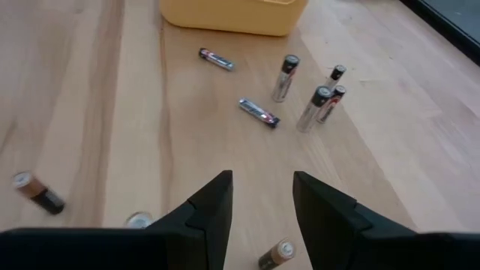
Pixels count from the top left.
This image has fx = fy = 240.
Query: From the camera's view, the space between the black-and-copper cylindrical battery seen at (27,184) and the stray battery seen at (205,53) lies on which side of the black-and-copper cylindrical battery seen at (27,184), right or left?
Result: Right.
Query: On a slide of this picture viewed from its reverse side, which way from the stray battery seen at (205,53) is the black-and-copper cylindrical battery seen at (27,184), left or right?
Result: Right.
Query: Would it be incorrect to say the stray battery seen at (205,53) sits farther from the lens than the black-and-copper cylindrical battery seen at (27,184)?
Result: No.
Query: First claim: the stray battery seen at (205,53) is closer to the camera than the black-and-copper cylindrical battery seen at (27,184). Second claim: the black-and-copper cylindrical battery seen at (27,184) is closer to the camera than the stray battery seen at (205,53). Which should be accepted, the second claim or the first claim?
Result: The second claim.
